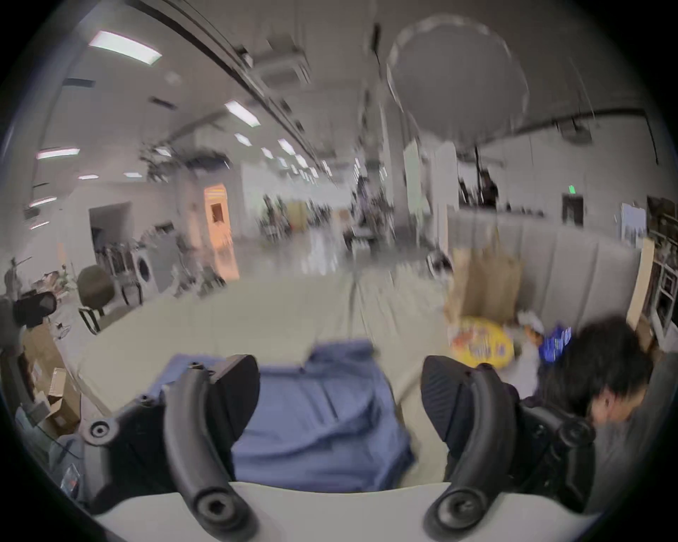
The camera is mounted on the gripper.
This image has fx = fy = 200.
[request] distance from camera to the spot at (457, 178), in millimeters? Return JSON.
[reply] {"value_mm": 2198}
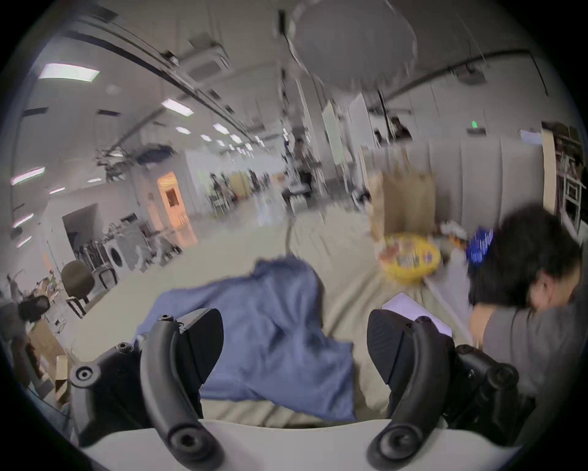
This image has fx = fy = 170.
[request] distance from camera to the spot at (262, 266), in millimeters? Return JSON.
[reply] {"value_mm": 573}
